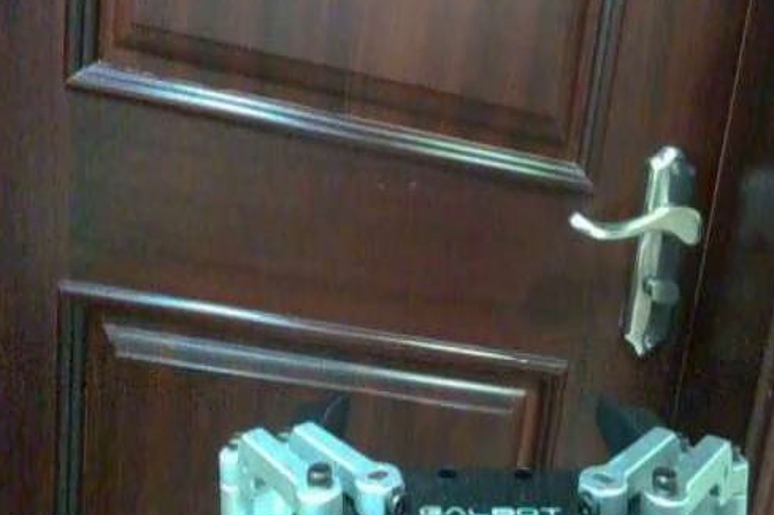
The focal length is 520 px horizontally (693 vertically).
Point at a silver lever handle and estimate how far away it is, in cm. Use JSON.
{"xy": [679, 221], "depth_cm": 46.2}
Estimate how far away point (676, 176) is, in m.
0.495
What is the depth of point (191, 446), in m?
0.497
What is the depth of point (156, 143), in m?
0.454
